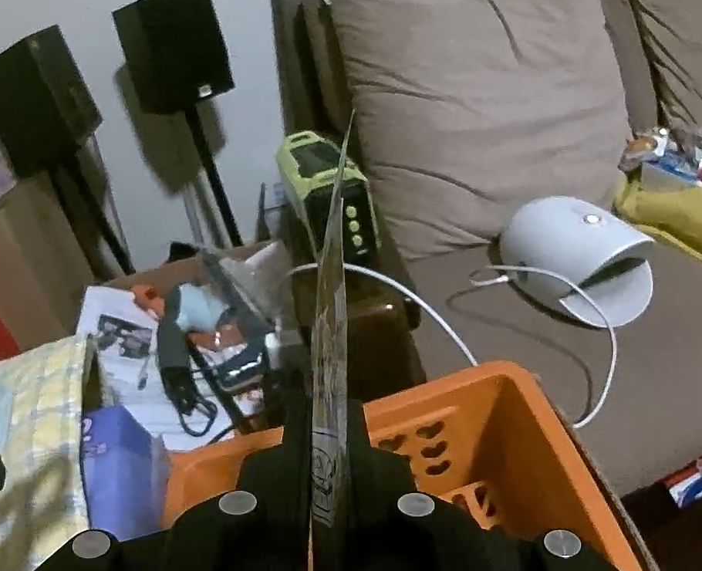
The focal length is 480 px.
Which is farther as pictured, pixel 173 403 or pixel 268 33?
pixel 268 33

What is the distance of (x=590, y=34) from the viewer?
0.715 metres

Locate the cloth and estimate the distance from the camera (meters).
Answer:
(41, 408), 0.293 meters

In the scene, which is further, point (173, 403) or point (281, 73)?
point (281, 73)

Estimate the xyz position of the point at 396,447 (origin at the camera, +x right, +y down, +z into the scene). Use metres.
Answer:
(0.030, 0.105, 0.296)

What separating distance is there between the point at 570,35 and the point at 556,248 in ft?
1.547

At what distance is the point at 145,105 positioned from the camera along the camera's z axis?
2.608 ft

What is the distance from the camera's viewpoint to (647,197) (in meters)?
0.647

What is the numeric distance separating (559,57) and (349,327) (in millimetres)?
664

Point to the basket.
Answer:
(527, 447)

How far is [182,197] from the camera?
1032 millimetres

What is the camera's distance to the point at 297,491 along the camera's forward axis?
81 mm

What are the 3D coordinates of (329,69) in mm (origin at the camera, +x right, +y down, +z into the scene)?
(-35, -384, 786)

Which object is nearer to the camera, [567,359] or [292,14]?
[567,359]

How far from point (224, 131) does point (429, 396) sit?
0.871 m

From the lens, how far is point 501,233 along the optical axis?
644 mm

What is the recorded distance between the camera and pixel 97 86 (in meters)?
0.858

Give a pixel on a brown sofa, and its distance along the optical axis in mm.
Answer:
[681, 331], 478 mm

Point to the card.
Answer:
[334, 269]

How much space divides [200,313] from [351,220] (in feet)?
1.107

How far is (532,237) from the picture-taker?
56.5 centimetres
